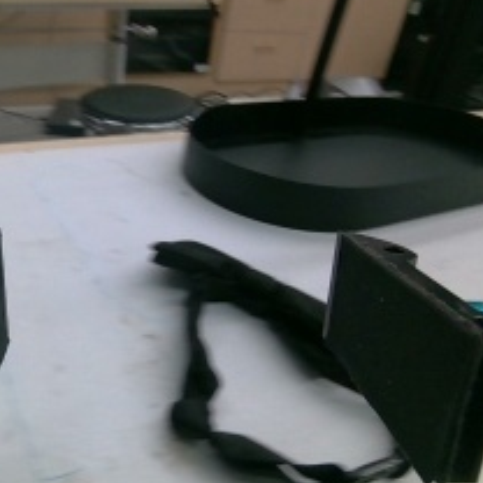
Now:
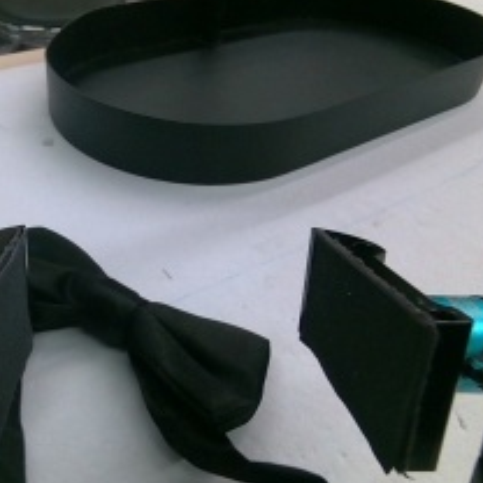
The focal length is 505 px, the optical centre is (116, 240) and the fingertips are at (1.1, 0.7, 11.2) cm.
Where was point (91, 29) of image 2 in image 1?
[218, 118]
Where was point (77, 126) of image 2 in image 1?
[211, 181]
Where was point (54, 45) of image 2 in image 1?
[195, 125]
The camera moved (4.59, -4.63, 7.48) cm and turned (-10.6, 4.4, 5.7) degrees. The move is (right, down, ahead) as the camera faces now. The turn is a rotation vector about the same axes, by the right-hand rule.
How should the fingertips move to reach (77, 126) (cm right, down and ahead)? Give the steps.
Match in image 1: (211, 181)
Lens distortion: small
With the camera's turn undone = (211, 181) rotated by (10.6, -4.4, -5.7) degrees = (163, 77)
Disparity in x = 163 - 77 = 86 px
Pixels from centre = 163 - 116 = 47 px
Depth = (focal length * move right - pixels from centre * move ahead) / disparity = (505 * 4.59 - 47 * 7.48) / 86 = (2317.95 - 351.56) / 86 = 1966.39 / 86 = 22.9 cm
Right of the camera = (x - centre x) * depth / focal length = (77 - 116) * 22.9 / 505 = -1.8 cm
Down from the camera = (y - centre y) * depth / focal length = (126 - 240) * 22.9 / 505 = -5.2 cm
Offset = (right, down, depth) - fingertips = (-1.8, -5.2, 22.9) - (1.1, 0.7, 11.2) = (-2.9, -5.9, 11.7) cm
Between the fingers? no
